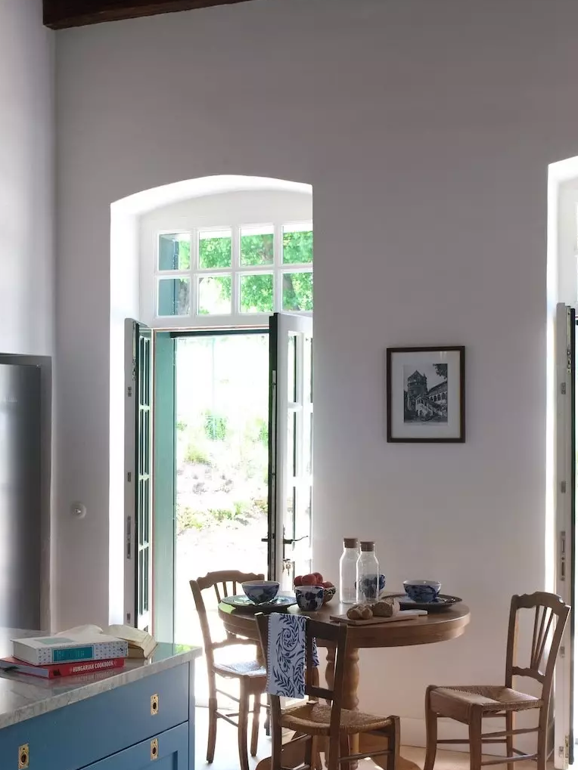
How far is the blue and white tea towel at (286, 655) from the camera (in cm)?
475.8
